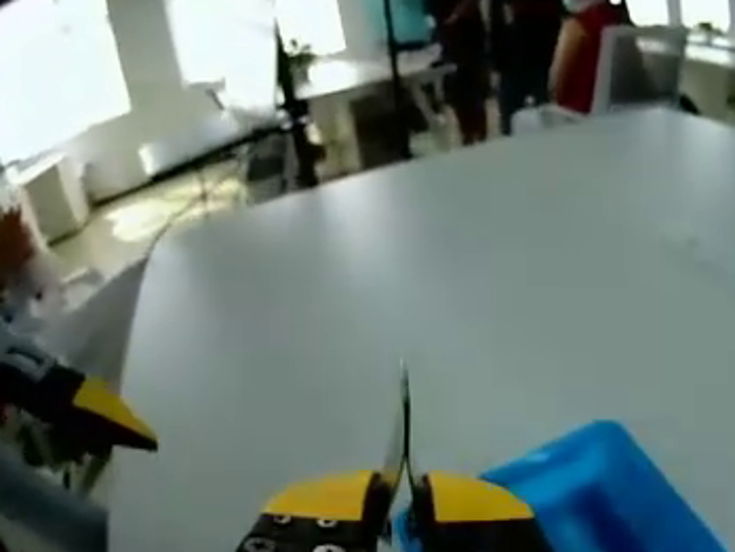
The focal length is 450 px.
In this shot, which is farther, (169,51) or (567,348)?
(169,51)

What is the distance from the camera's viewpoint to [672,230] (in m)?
0.429

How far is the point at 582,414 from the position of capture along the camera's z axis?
268 millimetres

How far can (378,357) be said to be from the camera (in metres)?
0.363

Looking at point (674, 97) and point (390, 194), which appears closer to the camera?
point (390, 194)

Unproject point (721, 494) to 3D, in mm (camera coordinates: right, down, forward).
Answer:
(208, 137, 181)

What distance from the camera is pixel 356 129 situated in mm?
2752

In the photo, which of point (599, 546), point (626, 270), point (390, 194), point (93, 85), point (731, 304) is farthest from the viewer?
point (93, 85)

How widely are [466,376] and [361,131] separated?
2.630 meters

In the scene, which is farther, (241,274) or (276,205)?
(276,205)

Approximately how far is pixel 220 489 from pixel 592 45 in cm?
159.4

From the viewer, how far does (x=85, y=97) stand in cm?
331.4

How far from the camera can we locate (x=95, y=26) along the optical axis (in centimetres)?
303.1

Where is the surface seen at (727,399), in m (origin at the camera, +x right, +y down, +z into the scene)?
(0.255, 0.094, 0.234)

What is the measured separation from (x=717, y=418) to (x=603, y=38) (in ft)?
4.384

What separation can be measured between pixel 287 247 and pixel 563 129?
61.3 centimetres

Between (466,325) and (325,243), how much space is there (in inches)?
9.60

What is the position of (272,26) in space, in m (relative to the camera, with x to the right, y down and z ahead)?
(-0.172, -0.430, 0.676)

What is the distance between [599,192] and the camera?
54.0 centimetres

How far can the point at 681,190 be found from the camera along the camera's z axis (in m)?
0.506

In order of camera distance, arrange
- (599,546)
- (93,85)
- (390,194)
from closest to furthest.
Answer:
(599,546), (390,194), (93,85)

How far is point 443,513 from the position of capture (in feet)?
0.281

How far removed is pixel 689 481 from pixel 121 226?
12.152 feet
